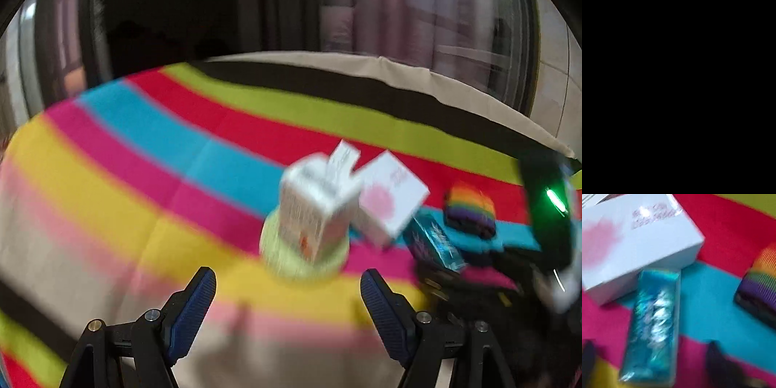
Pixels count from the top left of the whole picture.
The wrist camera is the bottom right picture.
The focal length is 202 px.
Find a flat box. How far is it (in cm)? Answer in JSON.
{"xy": [635, 240], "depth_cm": 13.0}
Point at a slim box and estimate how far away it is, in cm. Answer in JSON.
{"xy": [586, 200], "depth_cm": 15.1}
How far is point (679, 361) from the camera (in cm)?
12.0
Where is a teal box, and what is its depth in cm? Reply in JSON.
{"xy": [653, 321], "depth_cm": 10.3}
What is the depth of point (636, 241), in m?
0.13
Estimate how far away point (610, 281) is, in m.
0.12
